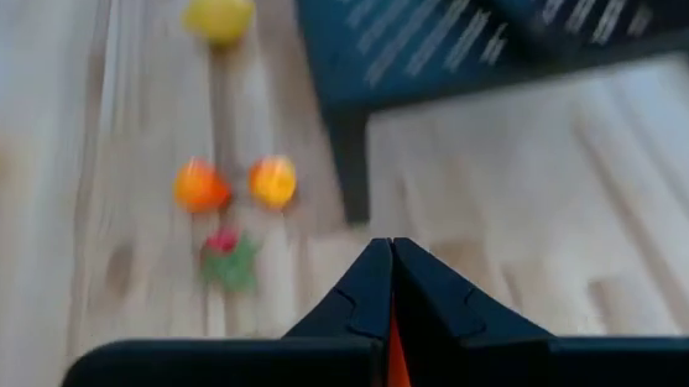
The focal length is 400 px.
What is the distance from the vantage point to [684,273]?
0.804ft

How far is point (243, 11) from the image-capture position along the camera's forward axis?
323 mm

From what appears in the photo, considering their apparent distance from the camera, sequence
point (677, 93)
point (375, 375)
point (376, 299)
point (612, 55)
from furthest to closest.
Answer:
point (677, 93)
point (612, 55)
point (376, 299)
point (375, 375)

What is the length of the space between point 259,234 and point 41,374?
146 mm

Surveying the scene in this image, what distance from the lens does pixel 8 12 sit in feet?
1.236

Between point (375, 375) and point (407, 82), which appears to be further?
point (407, 82)

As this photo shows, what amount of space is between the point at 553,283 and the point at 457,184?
87 mm

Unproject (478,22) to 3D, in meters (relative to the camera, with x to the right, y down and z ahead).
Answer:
(0.055, -0.070, 0.160)

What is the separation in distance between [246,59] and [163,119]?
83mm

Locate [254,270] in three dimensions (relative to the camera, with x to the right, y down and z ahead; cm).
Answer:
(-5.8, 4.9, 26.1)

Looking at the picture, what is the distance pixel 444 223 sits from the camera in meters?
0.268

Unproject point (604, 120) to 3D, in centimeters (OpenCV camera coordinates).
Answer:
(19.8, -5.6, 29.6)

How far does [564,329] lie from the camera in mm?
236

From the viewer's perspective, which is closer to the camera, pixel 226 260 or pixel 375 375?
pixel 375 375

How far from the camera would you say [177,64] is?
0.340m

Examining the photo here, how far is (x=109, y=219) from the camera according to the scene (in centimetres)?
28.1

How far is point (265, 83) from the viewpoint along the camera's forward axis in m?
0.326

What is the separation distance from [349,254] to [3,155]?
27.4 centimetres

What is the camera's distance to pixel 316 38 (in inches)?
6.39

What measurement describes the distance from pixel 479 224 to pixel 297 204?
0.407 ft

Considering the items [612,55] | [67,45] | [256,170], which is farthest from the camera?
[67,45]

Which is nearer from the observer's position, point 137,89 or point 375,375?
point 375,375

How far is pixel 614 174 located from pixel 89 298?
36.2 centimetres
